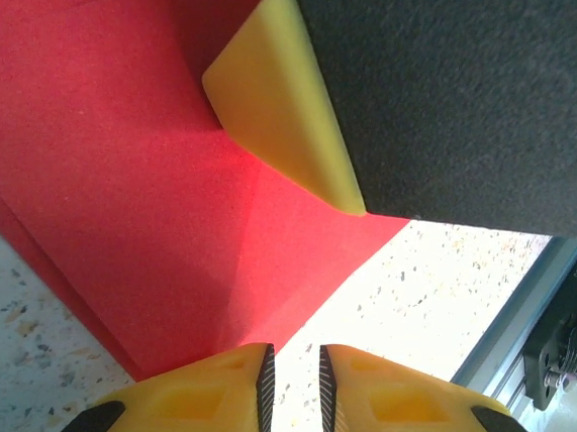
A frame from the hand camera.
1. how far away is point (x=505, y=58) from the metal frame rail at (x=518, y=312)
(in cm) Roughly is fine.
24
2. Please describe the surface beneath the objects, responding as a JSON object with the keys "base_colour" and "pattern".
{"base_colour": "white", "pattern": "speckled"}
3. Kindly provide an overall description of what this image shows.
The image is a close view past two yellow gripper fingers with dark, ridged tips. Beyond them, folded red material lies on a pale speckled surface, and an object with a textured black face and a yellow side is above it. A grey metal rail with dark hardware is visible at the right.
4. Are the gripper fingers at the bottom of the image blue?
No, they are yellow.
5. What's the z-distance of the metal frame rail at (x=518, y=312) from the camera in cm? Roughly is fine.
24
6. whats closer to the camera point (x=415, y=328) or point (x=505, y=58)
point (x=505, y=58)
